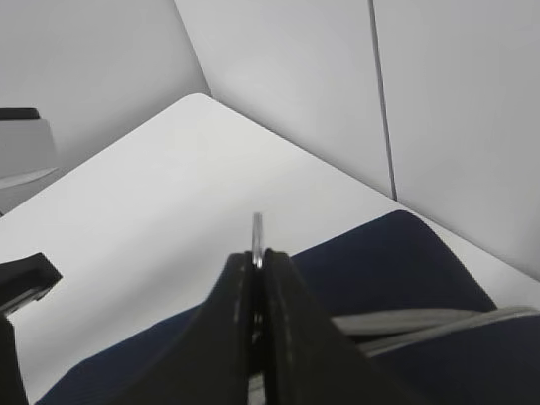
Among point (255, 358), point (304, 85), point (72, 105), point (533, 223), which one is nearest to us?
point (255, 358)

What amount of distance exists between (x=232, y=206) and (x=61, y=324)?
225 mm

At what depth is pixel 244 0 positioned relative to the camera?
0.522 meters

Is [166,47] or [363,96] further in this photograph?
[166,47]

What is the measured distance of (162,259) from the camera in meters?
0.554

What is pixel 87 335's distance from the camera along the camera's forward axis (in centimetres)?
50.9

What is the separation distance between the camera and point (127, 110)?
30.58 inches

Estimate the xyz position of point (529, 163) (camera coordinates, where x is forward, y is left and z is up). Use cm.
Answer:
(34.1, -17.9, 2.7)

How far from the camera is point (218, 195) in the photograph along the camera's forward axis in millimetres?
606

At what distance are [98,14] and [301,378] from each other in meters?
0.712

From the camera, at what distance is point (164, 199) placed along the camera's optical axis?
2.075 ft

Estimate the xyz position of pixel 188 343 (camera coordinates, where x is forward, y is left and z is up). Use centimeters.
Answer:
(7.9, 1.3, -2.3)

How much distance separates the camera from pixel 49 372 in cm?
48.8

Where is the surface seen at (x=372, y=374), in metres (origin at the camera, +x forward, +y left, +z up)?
(0.071, -0.015, -0.024)

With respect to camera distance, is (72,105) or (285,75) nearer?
(285,75)

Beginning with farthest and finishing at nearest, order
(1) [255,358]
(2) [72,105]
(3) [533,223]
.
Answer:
(2) [72,105] > (3) [533,223] > (1) [255,358]

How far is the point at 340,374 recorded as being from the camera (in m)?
0.070

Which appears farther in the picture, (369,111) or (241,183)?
(241,183)

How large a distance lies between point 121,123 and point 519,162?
608mm

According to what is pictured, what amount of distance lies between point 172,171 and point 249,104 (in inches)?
5.66

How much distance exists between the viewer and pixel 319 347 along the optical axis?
78 mm

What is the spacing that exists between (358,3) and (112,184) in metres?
0.447

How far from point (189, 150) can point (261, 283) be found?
61.2 cm
